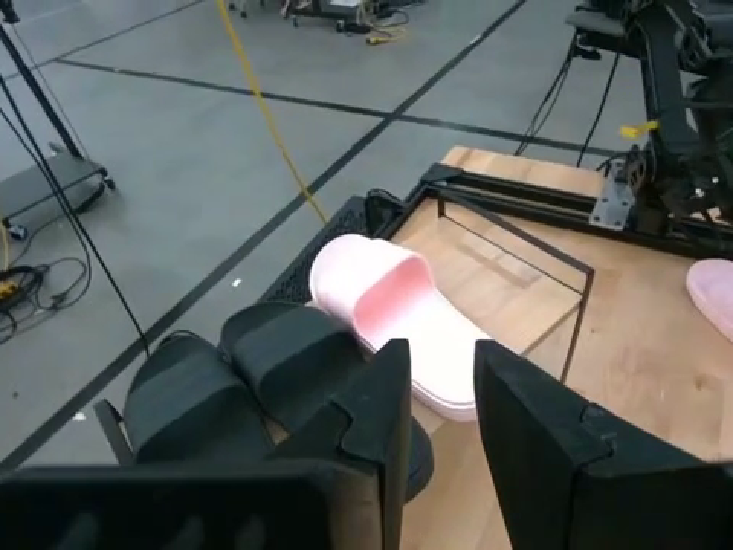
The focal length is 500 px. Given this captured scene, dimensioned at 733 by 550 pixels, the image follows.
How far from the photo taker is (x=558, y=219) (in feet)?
2.51

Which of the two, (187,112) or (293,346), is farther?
(187,112)

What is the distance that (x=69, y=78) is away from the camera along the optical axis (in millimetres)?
4018

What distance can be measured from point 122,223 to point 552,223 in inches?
88.42

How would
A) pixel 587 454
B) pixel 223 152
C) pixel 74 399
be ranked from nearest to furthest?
pixel 587 454 → pixel 74 399 → pixel 223 152

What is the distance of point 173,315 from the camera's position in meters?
1.95

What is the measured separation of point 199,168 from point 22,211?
84.3 cm

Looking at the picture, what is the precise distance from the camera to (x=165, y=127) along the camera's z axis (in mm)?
3186

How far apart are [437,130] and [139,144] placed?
1779 mm

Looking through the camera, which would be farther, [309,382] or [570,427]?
[309,382]

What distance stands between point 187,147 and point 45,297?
118.9 centimetres

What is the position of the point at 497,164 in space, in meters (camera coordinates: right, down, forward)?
(0.247, -0.208, 0.917)

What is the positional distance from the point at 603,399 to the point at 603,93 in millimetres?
2809

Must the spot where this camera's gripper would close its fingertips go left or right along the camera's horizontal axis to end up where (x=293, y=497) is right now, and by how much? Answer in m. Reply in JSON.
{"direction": "left", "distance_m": 0.023}

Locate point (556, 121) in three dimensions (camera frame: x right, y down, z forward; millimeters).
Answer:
(1056, -852, 2673)

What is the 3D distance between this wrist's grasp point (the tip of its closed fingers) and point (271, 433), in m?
0.29

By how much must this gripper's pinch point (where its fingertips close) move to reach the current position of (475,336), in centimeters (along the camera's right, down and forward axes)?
(7.7, 3.3, 31.4)

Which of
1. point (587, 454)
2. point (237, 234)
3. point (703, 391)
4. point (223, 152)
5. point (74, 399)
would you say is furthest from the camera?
point (223, 152)

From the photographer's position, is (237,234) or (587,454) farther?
(237,234)

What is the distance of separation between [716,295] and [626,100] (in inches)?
103.28

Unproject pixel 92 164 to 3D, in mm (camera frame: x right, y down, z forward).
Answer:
(-1425, -578, 2673)

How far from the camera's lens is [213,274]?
210.4 cm

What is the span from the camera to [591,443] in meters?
0.06

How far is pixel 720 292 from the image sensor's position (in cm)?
59.3

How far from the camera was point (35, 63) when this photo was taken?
4354mm

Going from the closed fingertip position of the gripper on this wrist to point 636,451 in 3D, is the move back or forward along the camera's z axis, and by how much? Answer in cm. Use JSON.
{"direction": "back", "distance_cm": 5.0}

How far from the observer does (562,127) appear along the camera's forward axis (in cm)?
261.1
